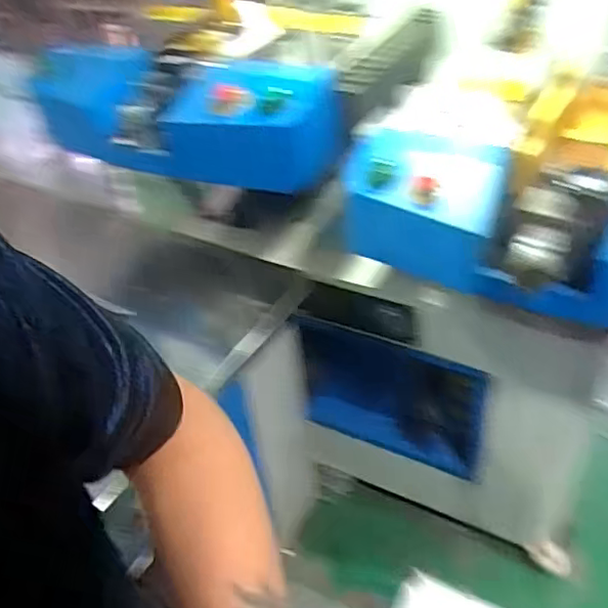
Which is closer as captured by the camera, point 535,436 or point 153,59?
point 153,59

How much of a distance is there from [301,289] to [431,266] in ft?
1.112

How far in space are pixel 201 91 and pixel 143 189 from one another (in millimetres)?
904

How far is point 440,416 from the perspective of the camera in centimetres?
122.5

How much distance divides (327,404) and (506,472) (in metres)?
0.399

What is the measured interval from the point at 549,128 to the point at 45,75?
80.6 centimetres

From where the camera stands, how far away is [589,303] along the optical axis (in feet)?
2.483

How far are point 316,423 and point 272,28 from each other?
83.5 centimetres

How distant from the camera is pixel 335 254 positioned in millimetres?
1128

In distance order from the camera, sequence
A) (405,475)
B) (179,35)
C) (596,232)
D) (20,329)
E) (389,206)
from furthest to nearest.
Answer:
(405,475)
(179,35)
(389,206)
(596,232)
(20,329)

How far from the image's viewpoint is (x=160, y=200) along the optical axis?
1.679 meters

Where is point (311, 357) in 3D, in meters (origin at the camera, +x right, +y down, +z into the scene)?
(0.016, 0.112, 1.287)

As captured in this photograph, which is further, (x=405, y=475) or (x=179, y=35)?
(x=405, y=475)

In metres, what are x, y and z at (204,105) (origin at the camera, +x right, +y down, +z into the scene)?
(-0.136, -0.269, 0.840)

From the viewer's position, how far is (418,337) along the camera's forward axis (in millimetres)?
1105

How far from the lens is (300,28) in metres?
0.999

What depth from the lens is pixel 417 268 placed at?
34.99 inches

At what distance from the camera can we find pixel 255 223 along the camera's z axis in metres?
1.195

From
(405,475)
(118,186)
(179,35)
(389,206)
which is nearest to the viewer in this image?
(389,206)

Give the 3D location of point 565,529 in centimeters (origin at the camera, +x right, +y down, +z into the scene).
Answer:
(55.6, 48.0, 131.3)

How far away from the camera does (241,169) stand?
2.847ft

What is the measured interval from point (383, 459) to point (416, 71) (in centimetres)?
83.7

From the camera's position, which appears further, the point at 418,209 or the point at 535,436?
the point at 535,436
